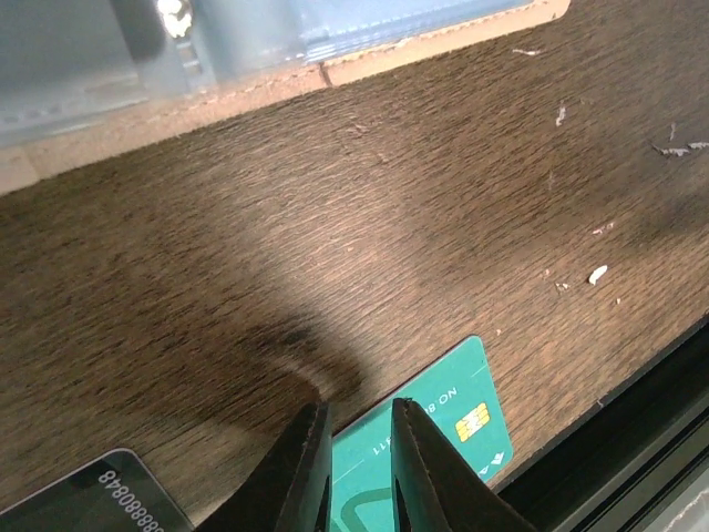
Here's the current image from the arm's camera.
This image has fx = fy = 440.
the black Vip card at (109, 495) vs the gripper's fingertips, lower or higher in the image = lower
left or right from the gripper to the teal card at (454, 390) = right
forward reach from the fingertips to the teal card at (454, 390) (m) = 0.019
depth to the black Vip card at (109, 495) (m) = 0.079
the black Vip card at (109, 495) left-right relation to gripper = left
